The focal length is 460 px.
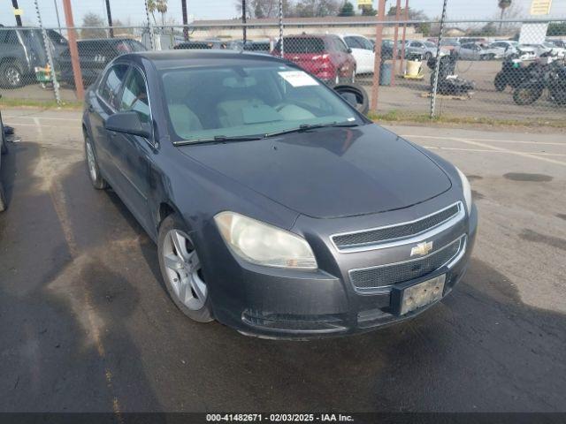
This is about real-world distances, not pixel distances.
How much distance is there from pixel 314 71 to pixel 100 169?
30.6ft

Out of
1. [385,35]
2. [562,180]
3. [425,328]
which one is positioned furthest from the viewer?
[385,35]

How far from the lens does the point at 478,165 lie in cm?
662

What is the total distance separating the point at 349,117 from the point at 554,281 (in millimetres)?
2016

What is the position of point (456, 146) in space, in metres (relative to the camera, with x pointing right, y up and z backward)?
(2.98, 1.13, -7.86)

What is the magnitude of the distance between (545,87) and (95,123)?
37.1 feet

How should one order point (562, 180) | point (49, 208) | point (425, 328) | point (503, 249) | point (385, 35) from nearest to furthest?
point (425, 328) → point (503, 249) → point (49, 208) → point (562, 180) → point (385, 35)

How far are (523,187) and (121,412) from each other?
5.21 m

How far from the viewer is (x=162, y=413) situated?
2271mm

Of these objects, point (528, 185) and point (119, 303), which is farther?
point (528, 185)

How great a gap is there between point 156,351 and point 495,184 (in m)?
4.75

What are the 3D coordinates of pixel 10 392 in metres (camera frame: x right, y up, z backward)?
(-1.41, -0.94, -2.38)

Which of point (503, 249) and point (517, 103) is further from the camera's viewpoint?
point (517, 103)

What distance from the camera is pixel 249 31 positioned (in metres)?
50.7

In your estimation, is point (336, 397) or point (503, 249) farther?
point (503, 249)

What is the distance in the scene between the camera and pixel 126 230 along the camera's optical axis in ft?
14.3

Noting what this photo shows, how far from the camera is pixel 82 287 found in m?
3.38

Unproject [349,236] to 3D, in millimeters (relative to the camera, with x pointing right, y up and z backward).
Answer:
(329, -120, -2258)

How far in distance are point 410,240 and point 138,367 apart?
1.65 metres

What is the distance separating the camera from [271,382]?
8.13 ft

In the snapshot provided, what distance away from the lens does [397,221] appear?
7.67ft

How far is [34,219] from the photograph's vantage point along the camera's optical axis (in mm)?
4625

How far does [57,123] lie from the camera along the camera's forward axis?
10.1 m
